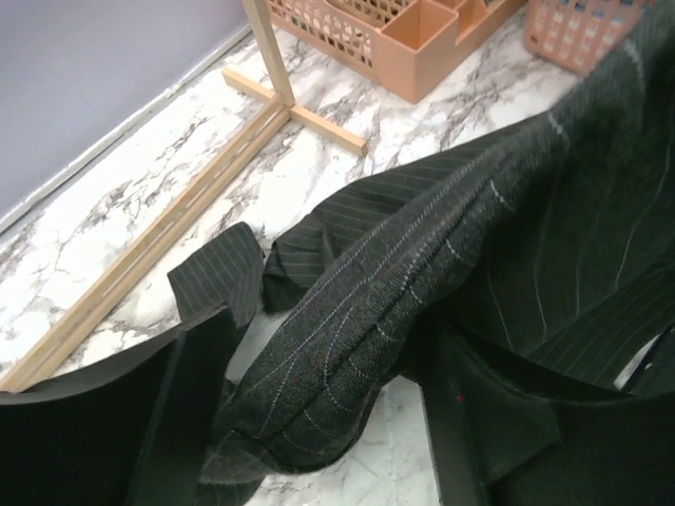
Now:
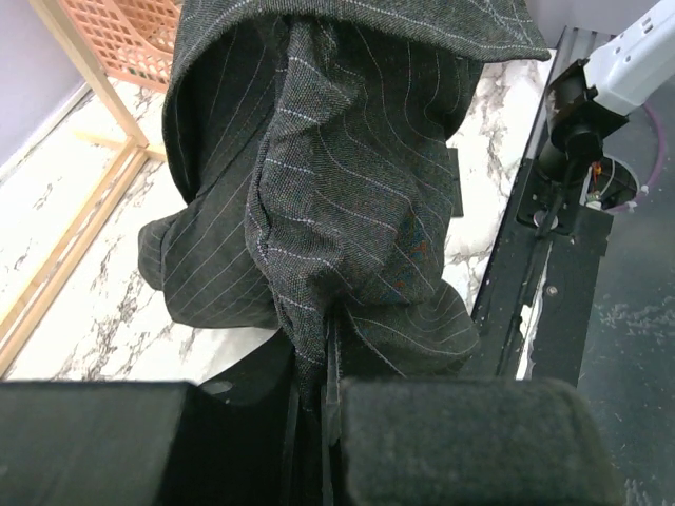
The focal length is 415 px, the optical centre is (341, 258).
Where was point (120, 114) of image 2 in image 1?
[275, 68]
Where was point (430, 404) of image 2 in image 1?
on the gripper
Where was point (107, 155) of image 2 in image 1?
[250, 106]
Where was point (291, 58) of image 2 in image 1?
moved
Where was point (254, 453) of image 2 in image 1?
on the gripper
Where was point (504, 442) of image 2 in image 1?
on the gripper
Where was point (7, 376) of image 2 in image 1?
[120, 307]
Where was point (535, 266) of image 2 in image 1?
out of view
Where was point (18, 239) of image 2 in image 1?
[154, 175]
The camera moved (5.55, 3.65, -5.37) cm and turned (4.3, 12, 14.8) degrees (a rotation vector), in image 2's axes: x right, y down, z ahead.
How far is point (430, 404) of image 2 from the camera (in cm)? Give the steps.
In image 1: it moves with the camera, so can't triangulate
Estimated depth ≈ 3.2 cm
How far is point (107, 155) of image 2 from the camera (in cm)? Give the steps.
In image 1: (250, 106)
Lens distortion: small
With the camera's turn undone = (250, 106) rotated by (-4.3, -12, -14.8) degrees = (122, 171)
Disparity in y = 171 − 155 = 16 px
Pixels from centre = 171 − 258 = -87 px
Depth = (focal length × move down − pixels from centre × move ahead) / disparity = (415 × 3.65 − (-87) × (-5.37)) / 16 = (1514.75 − 467.19) / 16 = 1047.56 / 16 = 65.5 cm
